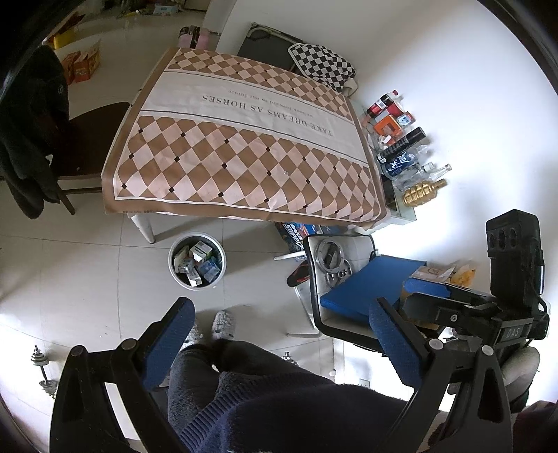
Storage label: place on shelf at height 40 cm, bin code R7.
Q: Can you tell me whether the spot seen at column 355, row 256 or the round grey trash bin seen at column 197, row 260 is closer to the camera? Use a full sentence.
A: For the spot seen at column 355, row 256 versus the round grey trash bin seen at column 197, row 260, closer to the camera is the round grey trash bin.
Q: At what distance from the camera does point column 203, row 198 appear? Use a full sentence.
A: Point column 203, row 198 appears at a camera distance of 0.474 m.
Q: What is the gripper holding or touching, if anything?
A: The gripper doesn't appear to be holding anything.
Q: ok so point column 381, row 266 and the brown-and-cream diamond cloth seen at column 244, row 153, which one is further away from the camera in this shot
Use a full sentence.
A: From the camera's viewpoint, the farther of point column 381, row 266 and the brown-and-cream diamond cloth seen at column 244, row 153 is point column 381, row 266.
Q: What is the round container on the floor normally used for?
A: Holding trash
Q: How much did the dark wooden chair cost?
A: Can't tell from the photo
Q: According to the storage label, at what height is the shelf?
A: 40 cm
